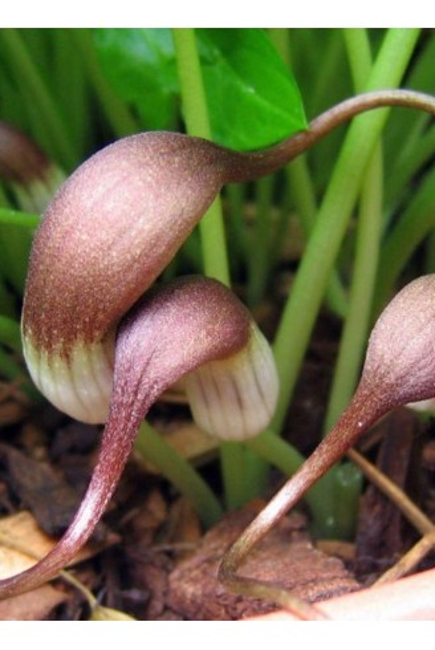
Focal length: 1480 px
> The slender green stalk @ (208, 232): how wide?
0.3 cm.
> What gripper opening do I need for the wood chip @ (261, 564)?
1.2 cm.
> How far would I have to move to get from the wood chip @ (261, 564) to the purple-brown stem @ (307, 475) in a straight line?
3.0 cm.
